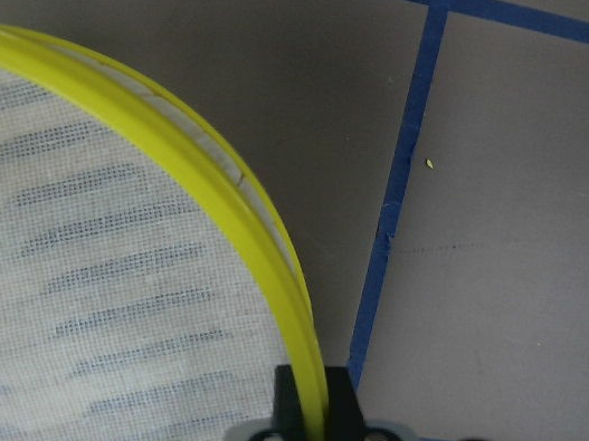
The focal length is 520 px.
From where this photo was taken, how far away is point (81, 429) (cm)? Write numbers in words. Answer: seventeen centimetres
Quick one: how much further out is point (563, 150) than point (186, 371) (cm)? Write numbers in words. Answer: eleven centimetres
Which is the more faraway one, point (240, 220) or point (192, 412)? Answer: point (192, 412)
